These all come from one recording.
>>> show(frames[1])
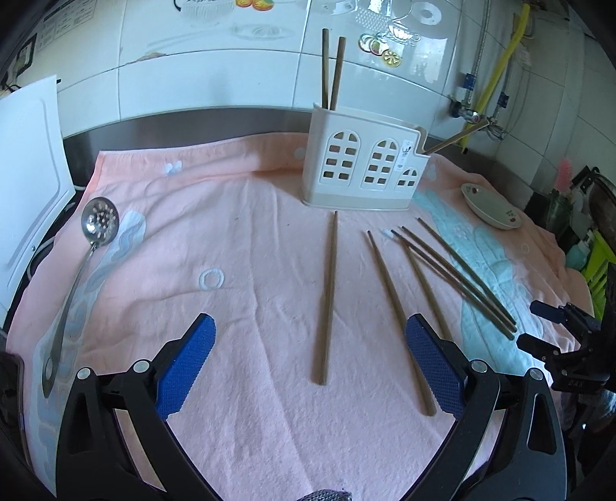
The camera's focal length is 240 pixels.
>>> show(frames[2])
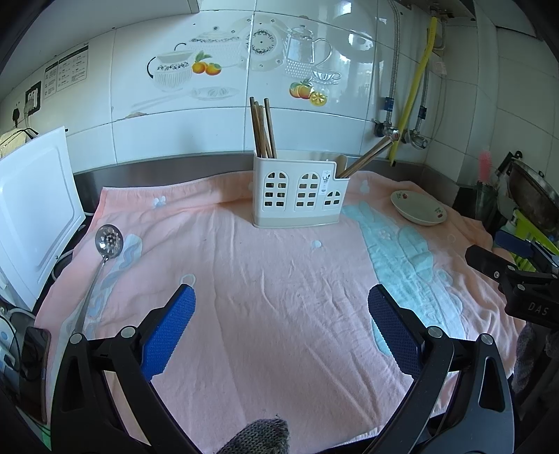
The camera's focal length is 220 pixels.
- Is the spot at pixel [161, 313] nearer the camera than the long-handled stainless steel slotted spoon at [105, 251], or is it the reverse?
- The spot at pixel [161, 313]
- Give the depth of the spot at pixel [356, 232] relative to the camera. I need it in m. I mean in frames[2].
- 0.446 metres
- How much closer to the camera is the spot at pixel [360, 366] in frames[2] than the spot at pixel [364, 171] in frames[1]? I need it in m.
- 0.109 metres
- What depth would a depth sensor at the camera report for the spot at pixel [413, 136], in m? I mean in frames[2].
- 0.540 metres
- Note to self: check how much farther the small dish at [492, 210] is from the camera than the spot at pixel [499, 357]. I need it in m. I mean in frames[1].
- 0.278 metres
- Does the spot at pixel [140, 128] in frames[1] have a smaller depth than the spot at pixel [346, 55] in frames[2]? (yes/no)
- Yes
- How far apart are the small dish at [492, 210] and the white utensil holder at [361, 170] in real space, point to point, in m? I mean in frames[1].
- 0.423 metres
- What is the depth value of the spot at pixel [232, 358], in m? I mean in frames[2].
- 0.206 metres
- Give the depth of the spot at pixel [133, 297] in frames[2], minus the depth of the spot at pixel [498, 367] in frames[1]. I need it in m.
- 0.065 metres
